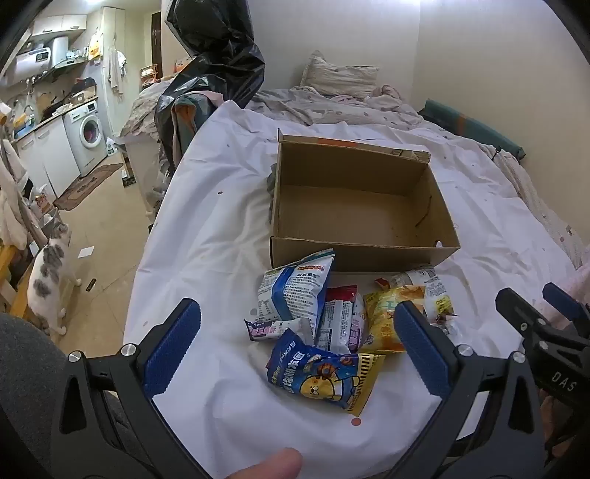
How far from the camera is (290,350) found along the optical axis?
0.20 metres

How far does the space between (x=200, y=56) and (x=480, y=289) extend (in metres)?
1.20

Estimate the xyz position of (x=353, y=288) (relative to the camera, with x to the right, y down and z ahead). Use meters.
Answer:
(0.074, 0.068, 0.282)

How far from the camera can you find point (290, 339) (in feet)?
0.66

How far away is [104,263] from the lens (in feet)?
2.91

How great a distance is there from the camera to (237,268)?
0.33 metres

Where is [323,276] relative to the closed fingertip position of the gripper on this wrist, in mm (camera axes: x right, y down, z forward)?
(30, 10, 119)

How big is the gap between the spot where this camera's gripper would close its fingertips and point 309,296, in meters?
0.10

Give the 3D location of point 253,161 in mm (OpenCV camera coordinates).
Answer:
(-116, -199, 579)

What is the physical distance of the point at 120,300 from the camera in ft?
2.50

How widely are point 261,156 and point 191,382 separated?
1.863 ft

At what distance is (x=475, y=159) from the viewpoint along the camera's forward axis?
669mm

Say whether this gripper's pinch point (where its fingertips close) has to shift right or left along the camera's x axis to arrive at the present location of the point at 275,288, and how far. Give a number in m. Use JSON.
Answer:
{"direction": "left", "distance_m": 0.023}

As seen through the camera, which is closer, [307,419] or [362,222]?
[307,419]

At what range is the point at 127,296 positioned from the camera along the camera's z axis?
782 mm

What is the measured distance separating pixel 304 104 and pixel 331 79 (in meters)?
0.48

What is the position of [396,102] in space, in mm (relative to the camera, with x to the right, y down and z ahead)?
(616, -819, 1118)

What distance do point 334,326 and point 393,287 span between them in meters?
0.11

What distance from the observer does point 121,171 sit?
1.62 m

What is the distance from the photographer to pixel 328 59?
131.7 cm

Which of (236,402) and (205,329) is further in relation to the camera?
(205,329)

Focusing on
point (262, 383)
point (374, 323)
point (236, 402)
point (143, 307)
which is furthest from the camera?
point (143, 307)

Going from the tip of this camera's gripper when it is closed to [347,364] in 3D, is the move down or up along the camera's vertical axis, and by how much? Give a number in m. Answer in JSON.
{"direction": "down", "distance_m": 0.086}

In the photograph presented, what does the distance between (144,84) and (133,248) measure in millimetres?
3115

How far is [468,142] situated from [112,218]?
204.4 cm

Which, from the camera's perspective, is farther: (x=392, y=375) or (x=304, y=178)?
(x=304, y=178)

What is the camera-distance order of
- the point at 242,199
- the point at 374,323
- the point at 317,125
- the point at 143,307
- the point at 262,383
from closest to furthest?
the point at 262,383 → the point at 374,323 → the point at 143,307 → the point at 242,199 → the point at 317,125
